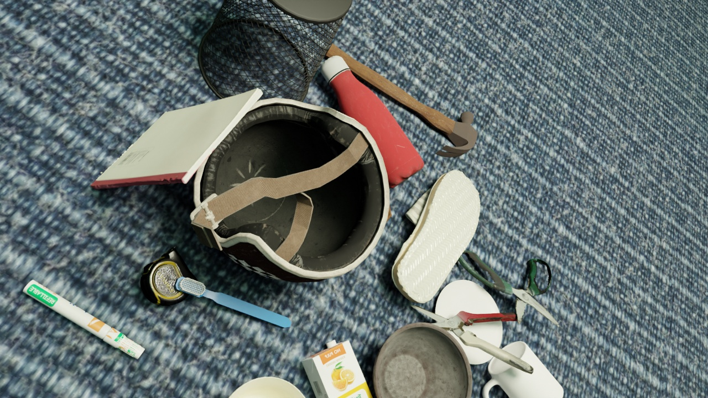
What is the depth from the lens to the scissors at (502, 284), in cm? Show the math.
Opposite edges: (458, 263), (552, 274)
True size across the view: about 16.4 cm
Size in the image = sqrt((552 - 458)^2 + (274 - 263)^2) = 95 px
Focal length: about 510 px
Distance = focal length * true size / size in the image = 510 * 16.4 / 95 = 88.0 cm
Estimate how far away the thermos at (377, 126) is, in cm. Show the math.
Opposite edges: (330, 56), (409, 176)
True size across the view: about 24.0 cm
Size in the image = sqrt((409 - 330)^2 + (176 - 56)^2) = 144 px
Distance = focal length * true size / size in the image = 510 * 24.0 / 144 = 85.0 cm
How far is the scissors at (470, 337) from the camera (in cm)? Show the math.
Opposite edges: (411, 306), (532, 372)
True size across the view: about 20.9 cm
Size in the image = sqrt((532 - 411)^2 + (372 - 306)^2) = 138 px
Distance = focal length * true size / size in the image = 510 * 20.9 / 138 = 77.2 cm
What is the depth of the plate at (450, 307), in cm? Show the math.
Opposite edges: (442, 288), (491, 359)
True size across the view: about 13.9 cm
Size in the image = sqrt((491 - 442)^2 + (359 - 288)^2) = 86 px
Distance = focal length * true size / size in the image = 510 * 13.9 / 86 = 82.4 cm
